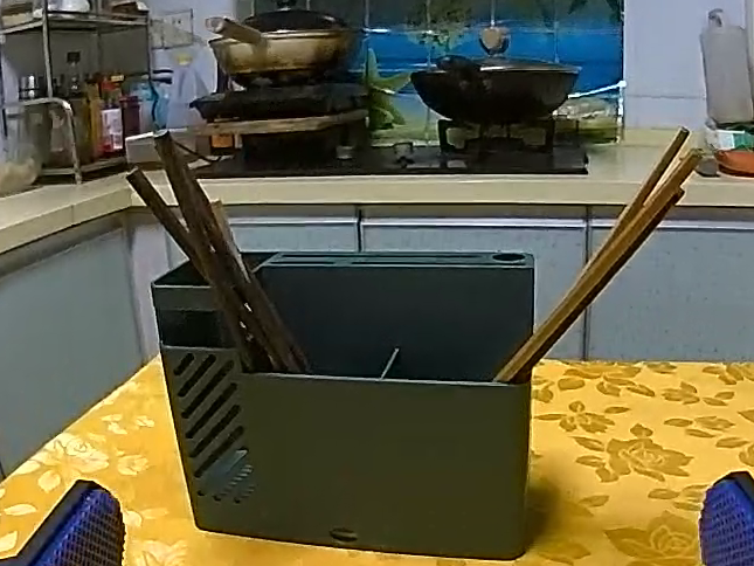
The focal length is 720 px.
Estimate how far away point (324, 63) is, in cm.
134.6
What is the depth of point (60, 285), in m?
1.066
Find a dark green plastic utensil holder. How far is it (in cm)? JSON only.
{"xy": [394, 447], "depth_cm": 38.3}
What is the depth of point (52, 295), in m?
1.048
